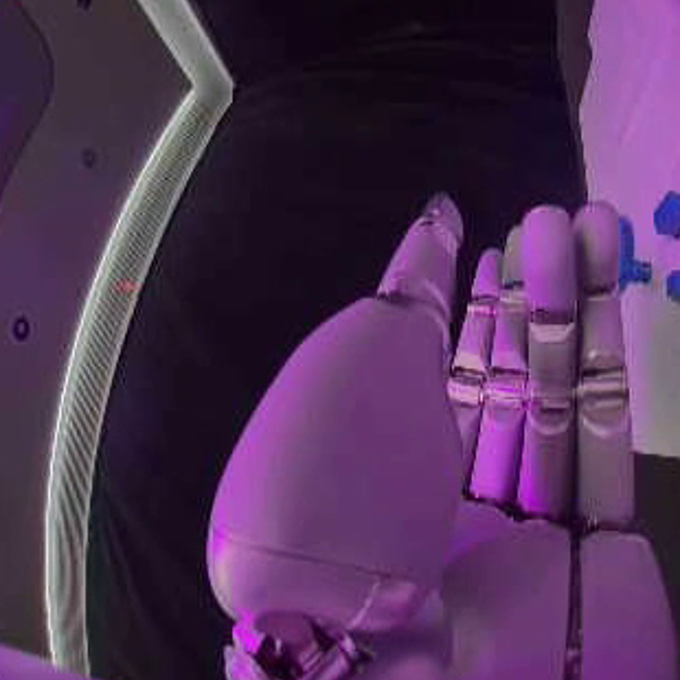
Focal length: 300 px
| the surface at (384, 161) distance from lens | 87 centimetres |
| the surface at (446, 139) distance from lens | 78 centimetres |
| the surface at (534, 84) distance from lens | 69 centimetres |
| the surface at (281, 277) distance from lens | 95 centimetres |
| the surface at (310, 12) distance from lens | 110 centimetres |
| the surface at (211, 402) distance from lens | 98 centimetres |
